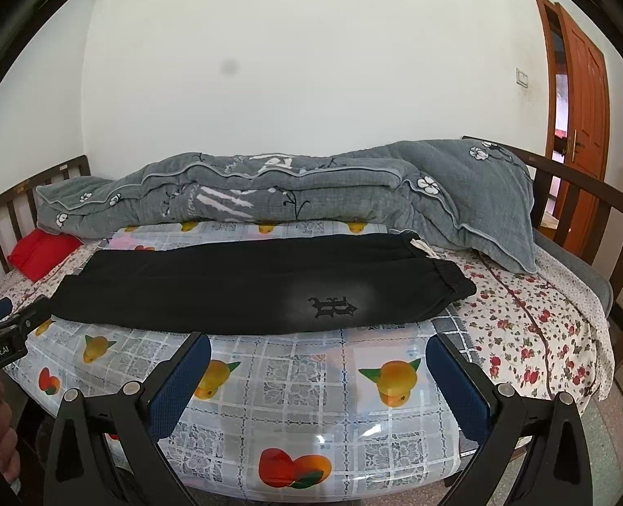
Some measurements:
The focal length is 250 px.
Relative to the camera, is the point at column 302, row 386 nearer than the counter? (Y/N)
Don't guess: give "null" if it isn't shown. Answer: null
Say the depth of the dark embroidered logo. In cm, please. Don't guess: give "null" if it isn't shown. Answer: ~38.2 centimeters
